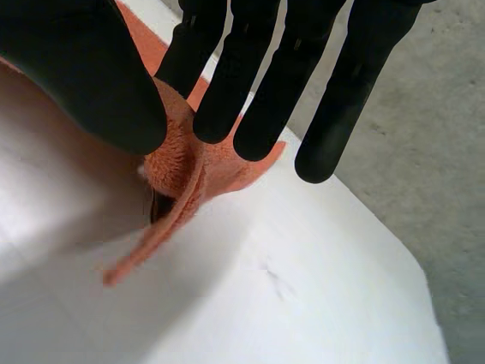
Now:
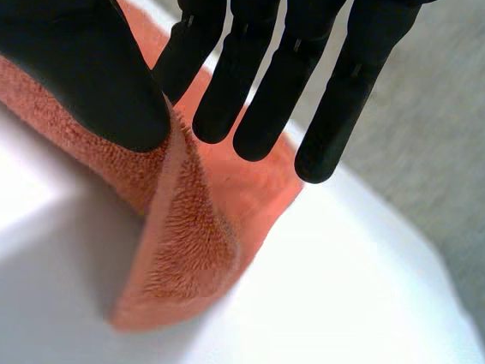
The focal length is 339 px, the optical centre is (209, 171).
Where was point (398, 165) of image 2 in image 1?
[395, 190]
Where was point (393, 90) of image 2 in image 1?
[395, 123]
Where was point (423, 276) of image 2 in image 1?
[405, 289]
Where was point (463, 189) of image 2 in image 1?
[450, 216]
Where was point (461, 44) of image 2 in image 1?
[457, 89]
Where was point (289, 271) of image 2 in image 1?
[291, 280]
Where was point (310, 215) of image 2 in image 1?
[312, 233]
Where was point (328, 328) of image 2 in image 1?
[317, 324]
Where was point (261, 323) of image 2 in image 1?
[269, 316]
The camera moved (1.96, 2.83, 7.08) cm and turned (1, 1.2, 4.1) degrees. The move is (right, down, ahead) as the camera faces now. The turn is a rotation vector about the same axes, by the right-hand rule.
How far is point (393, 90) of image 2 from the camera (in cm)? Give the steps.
Match in image 1: (395, 123)
Lens distortion: small
Without the rotation = (395, 123) rotated by (-1, -1.2, -4.1) degrees = (382, 117)
Parallax in y = 117 - 90 = 27 px
Pixels from centre = 117 - 171 = -54 px
Depth = (focal length * move down - pixels from centre * move ahead) / parallax = (339 * 2.83 - (-54) * 7.08) / 27 = (959.37 - (-382.32)) / 27 = 1341.69 / 27 = 49.7 cm
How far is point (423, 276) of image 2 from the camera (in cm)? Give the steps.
Match in image 1: (405, 289)
Lens distortion: small
Without the rotation = (405, 289) rotated by (-1, -1.2, -4.1) degrees = (405, 280)
Parallax in x = 405 - 423 = -18 px
Pixels from centre = 405 - 209 = 196 px
Depth = (focal length * move right - pixels from centre * move ahead) / parallax = (339 * 1.96 - 196 * 7.08) / (-18) = (664.44 - 1387.68) / (-18) = -723.24 / (-18) = 40.2 cm
